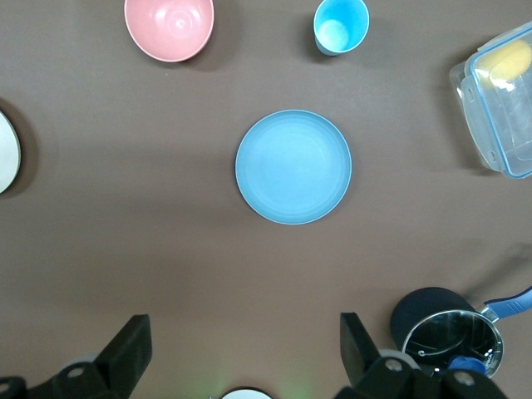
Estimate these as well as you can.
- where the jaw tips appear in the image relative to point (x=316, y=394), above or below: above
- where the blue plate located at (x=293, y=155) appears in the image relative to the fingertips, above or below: above
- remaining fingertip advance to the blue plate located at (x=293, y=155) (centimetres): 41.6
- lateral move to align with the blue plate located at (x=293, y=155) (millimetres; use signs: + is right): +59
